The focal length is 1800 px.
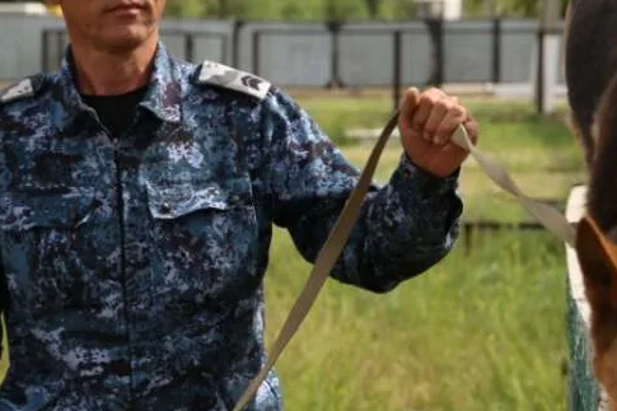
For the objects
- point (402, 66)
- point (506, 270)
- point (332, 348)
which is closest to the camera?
point (332, 348)

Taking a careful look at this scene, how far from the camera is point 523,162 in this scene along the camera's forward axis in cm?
1870

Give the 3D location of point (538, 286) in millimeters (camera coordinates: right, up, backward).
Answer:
(1162, -413, -9027)

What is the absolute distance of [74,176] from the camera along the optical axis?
10.3 feet

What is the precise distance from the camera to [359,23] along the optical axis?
39.3 metres

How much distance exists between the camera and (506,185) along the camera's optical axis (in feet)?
10.0

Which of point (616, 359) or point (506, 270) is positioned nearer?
point (616, 359)

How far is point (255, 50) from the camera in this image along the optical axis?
35895mm

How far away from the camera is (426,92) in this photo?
2.94m

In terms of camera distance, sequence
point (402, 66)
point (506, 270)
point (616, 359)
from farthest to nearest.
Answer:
point (402, 66)
point (506, 270)
point (616, 359)

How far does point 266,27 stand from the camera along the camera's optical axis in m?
38.6

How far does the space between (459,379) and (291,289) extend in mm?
2322

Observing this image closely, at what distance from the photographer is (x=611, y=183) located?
4.07 meters

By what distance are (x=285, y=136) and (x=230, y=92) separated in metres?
0.13

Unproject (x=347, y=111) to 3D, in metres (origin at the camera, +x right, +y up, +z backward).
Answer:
(0.64, 1.53, -29.12)

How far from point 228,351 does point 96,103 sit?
498 mm

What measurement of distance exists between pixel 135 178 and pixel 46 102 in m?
0.22

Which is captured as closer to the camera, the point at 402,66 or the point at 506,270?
the point at 506,270

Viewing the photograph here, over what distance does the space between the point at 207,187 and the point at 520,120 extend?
2350 cm

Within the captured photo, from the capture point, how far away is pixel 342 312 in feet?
29.1

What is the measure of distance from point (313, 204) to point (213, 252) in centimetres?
21

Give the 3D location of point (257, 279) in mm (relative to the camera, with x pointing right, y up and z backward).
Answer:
(-91, -133, -3256)

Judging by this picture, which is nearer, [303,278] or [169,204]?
[169,204]
